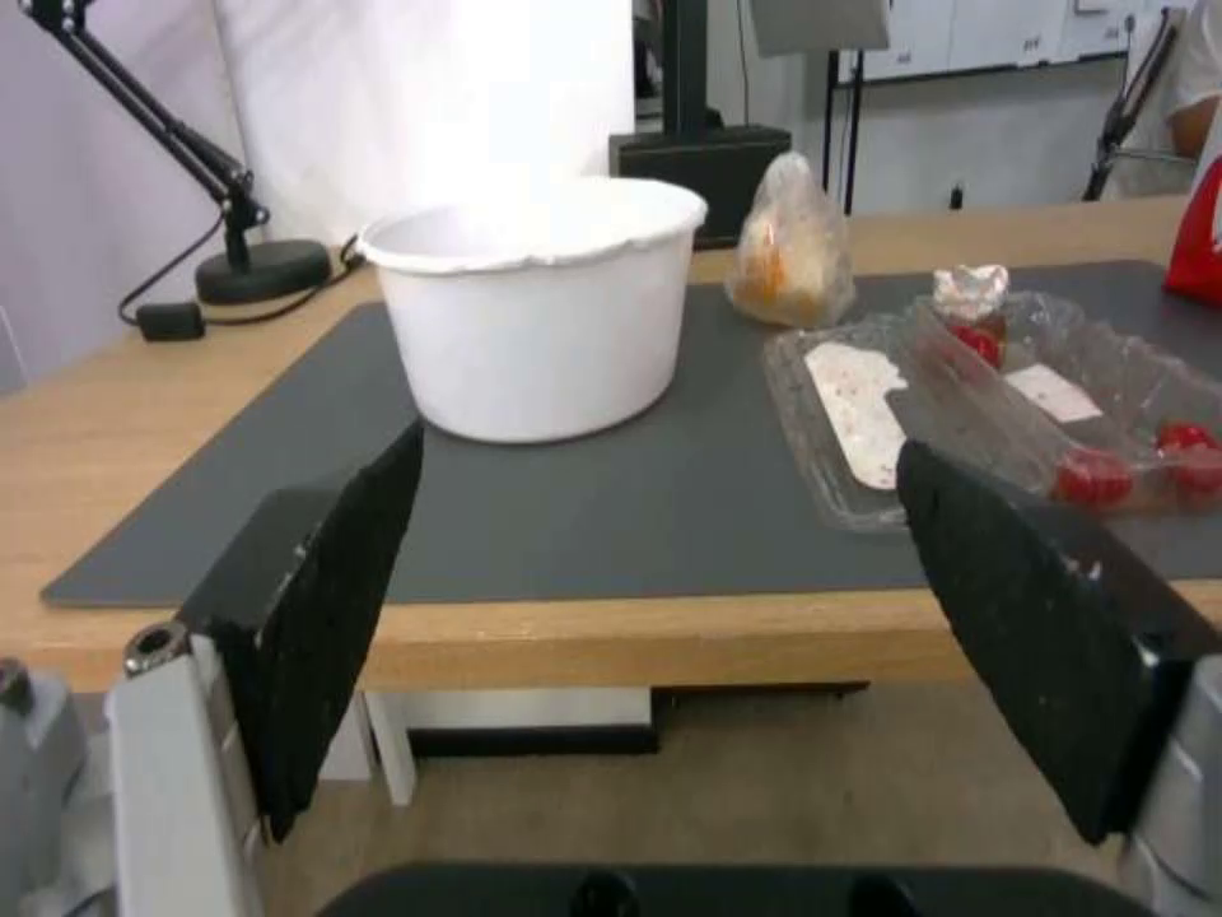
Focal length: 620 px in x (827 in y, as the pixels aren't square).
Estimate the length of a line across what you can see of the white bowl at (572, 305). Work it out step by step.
Actual size ≈ 17.8 cm
Edges: (398, 346), (685, 279)
Size in the image = sqrt((685 - 398)^2 + (346 - 279)^2) = 295 px
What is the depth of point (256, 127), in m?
0.85
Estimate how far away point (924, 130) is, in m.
2.83
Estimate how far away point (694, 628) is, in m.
0.26
